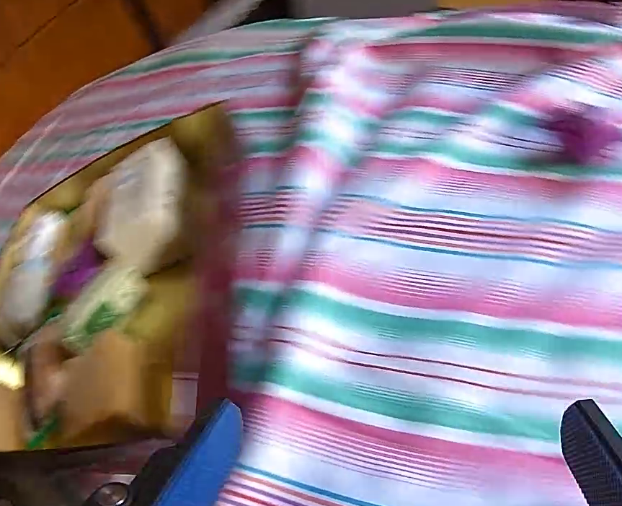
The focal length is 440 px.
Q: distance between the spot at (72, 321) and the spot at (196, 74) (cm)? Answer in a sentence. That's roughly 39.8cm.
The spot at (436, 26) from the spot at (66, 457), distance (cm)? Tell me briefly. Best guess: 46.3cm.
Estimate the distance that separates the spot at (328, 81) and the spot at (543, 302). Report lengths in cm. Answer in a sentence. The distance is about 26.6cm.
Distance of the spot at (328, 81) from the lens (cm)? Tell me briefly. 37.5cm.
between the spot at (72, 321) and the spot at (196, 74) which is further from camera
Answer in a sentence. I think the spot at (196, 74).
Compared with the spot at (434, 483), is the spot at (543, 302) farther from the camera? (Y/N) Y
How much distance separates the camera from the spot at (66, 457) (cm)? Tell me briefly. 21.3cm or so.
